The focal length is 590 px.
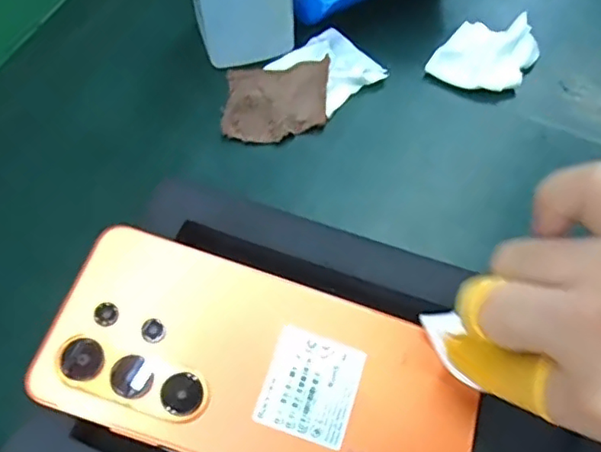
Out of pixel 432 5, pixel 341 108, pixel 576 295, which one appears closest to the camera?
pixel 576 295

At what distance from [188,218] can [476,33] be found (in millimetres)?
213

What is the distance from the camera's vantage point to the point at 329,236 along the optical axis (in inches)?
10.41

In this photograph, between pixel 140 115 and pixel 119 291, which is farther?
pixel 140 115

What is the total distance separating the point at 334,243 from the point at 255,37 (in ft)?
0.495

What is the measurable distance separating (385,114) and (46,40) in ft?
0.648

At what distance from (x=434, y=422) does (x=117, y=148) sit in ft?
0.728

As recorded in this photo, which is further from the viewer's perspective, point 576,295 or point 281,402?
point 281,402

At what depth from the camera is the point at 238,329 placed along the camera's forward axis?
0.792 ft

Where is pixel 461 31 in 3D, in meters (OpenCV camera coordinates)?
(0.098, -0.118, 0.362)

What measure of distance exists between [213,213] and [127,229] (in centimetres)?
3.9

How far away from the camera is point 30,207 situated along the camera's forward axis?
1.057 ft

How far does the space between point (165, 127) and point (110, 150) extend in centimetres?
3.3

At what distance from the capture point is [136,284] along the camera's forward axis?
0.244 metres

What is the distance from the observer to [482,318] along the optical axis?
19.4 cm

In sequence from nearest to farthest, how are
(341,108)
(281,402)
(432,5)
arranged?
(281,402), (341,108), (432,5)

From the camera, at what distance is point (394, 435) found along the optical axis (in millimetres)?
231

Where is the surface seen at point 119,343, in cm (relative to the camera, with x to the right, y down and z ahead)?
(-7.1, 4.6, 23.1)

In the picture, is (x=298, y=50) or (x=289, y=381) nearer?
(x=289, y=381)

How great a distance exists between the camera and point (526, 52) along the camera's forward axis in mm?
348

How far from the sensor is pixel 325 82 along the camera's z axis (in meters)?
0.338

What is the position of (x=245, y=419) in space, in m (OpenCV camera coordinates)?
(-0.021, 0.073, 0.225)

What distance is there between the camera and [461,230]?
11.71 inches
